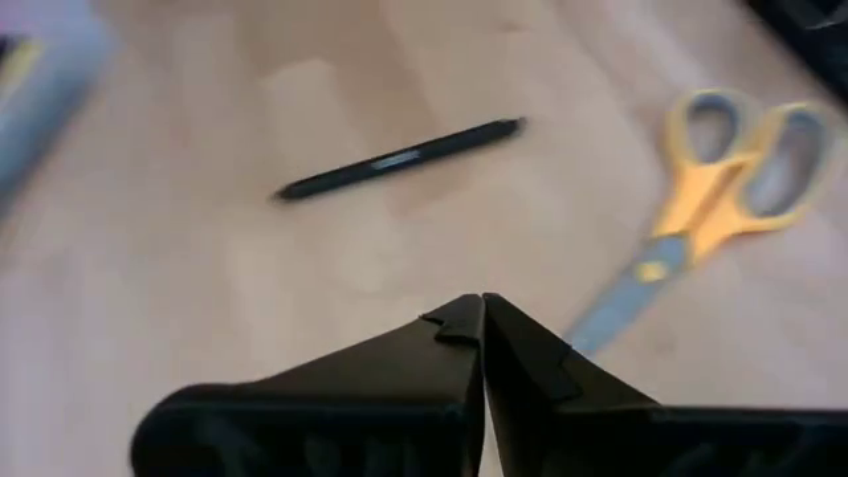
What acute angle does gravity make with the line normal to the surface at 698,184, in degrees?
5°.
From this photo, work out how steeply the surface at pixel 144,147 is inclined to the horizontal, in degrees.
0°.
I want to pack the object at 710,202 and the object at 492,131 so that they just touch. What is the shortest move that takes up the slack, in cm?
7.0 centimeters.
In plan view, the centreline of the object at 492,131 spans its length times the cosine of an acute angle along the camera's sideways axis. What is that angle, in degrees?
14°.
